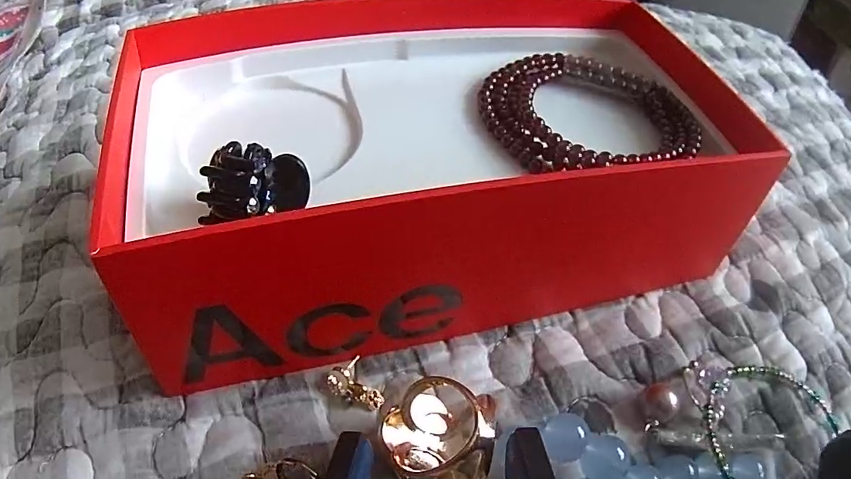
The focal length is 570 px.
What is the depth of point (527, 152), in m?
0.152
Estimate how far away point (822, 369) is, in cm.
16.5
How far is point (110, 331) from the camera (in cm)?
14.3
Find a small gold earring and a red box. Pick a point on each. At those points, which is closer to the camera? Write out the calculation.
Small gold earring: at (338, 383), depth ≈ 14.3 cm
Red box: at (266, 296), depth ≈ 11.6 cm
Depths: 11.6 < 14.3
Answer: red box
